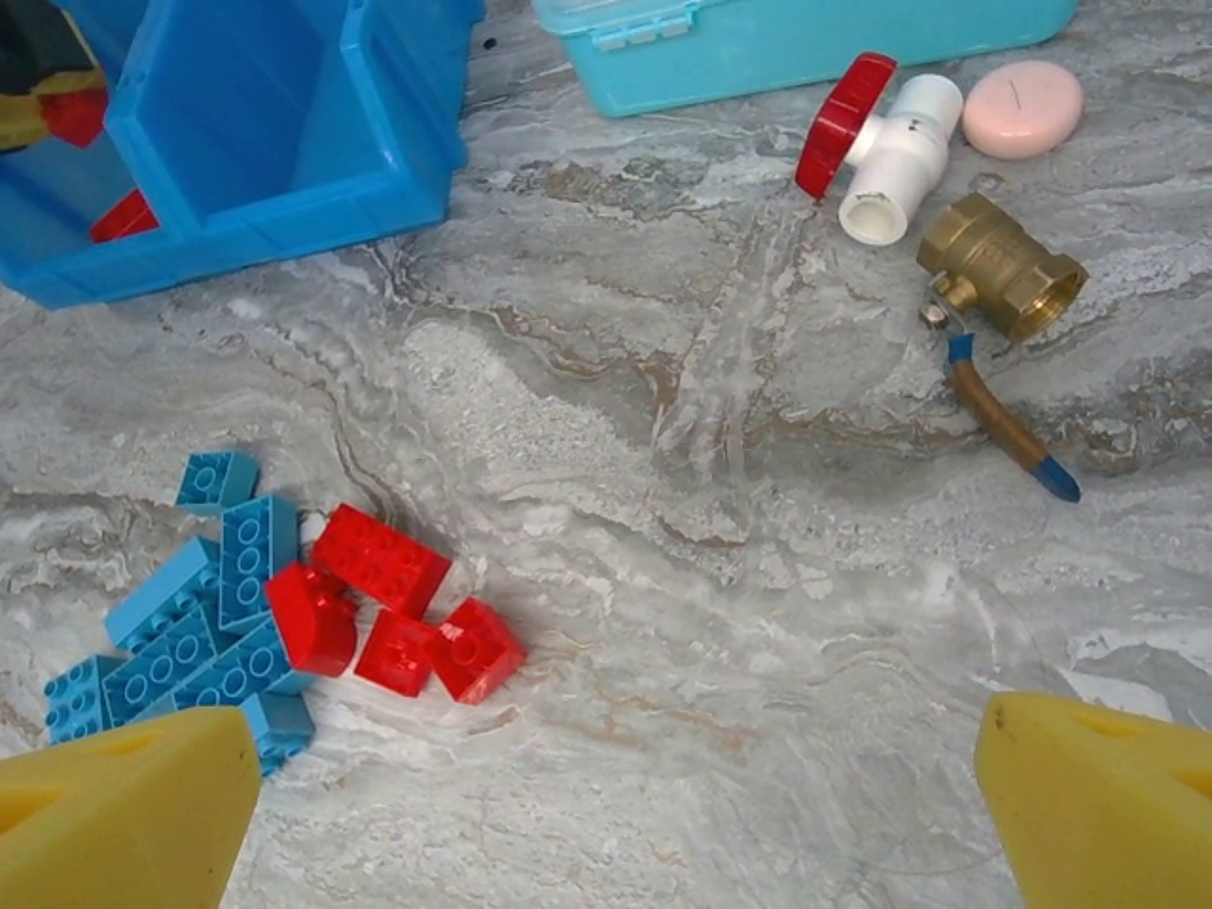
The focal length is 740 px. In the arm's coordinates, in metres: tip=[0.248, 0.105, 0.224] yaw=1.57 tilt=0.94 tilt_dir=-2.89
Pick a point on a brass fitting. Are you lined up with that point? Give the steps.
Brass fitting: at (1002, 266)
Going straight down, the gripper lands at: (801, 787)
Offset right in the picture ≈ 0.106 m
Offset up in the picture ≈ 0.184 m
Picture right, in the arm's axes = (cos(yaw), sin(yaw)) = (cos(1.57), sin(1.57)) = (0.001, 1.000)
Picture up, in the arm's axes = (-sin(yaw), cos(yaw)) = (-1.000, 0.001)
Move = offset right · picture right + offset up · picture up = 0.106 · (0.001, 1.000) + 0.184 · (-1.000, 0.001) = (-0.184, 0.106) m
Goal = tip + move = (0.248, 0.105) + (-0.184, 0.106) = (0.064, 0.211) m
Length of the move = √((-0.184)² + 0.106²) = 0.212 m
Lined up (within 0.02 m)? 0.212 ≥ 0.02, so no
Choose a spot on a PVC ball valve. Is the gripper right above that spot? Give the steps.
PVC ball valve: at (870, 142)
Going straight down, the gripper lands at: (801, 787)
Offset right in the picture ≈ 0.069 m
Offset up in the picture ≈ 0.261 m
Picture right, in the arm's axes = (cos(yaw), sin(yaw)) = (cos(1.57), sin(1.57)) = (0.001, 1.000)
Picture up, in the arm's axes = (-sin(yaw), cos(yaw)) = (-1.000, 0.001)
Move = offset right · picture right + offset up · picture up = 0.069 · (0.001, 1.000) + 0.261 · (-1.000, 0.001) = (-0.261, 0.069) m
Goal = tip + move = (0.248, 0.105) + (-0.261, 0.069) = (-0.013, 0.174) m
Length of the move = √((-0.261)² + 0.069²) = 0.270 m
Lined up (within 0.02 m)? 0.270 ≥ 0.02, so no
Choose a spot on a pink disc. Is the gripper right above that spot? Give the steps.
Pink disc: at (1025, 103)
Going straight down, the gripper lands at: (801, 787)
Offset right in the picture ≈ 0.138 m
Offset up in the picture ≈ 0.277 m
Picture right, in the arm's axes = (cos(yaw), sin(yaw)) = (cos(1.57), sin(1.57)) = (0.001, 1.000)
Picture up, in the arm's axes = (-sin(yaw), cos(yaw)) = (-1.000, 0.001)
Move = offset right · picture right + offset up · picture up = 0.138 · (0.001, 1.000) + 0.277 · (-1.000, 0.001) = (-0.277, 0.138) m
Goal = tip + move = (0.248, 0.105) + (-0.277, 0.138) = (-0.029, 0.243) m
Length of the move = √((-0.277)² + 0.138²) = 0.309 m
Lined up (within 0.02 m)? 0.309 ≥ 0.02, so no
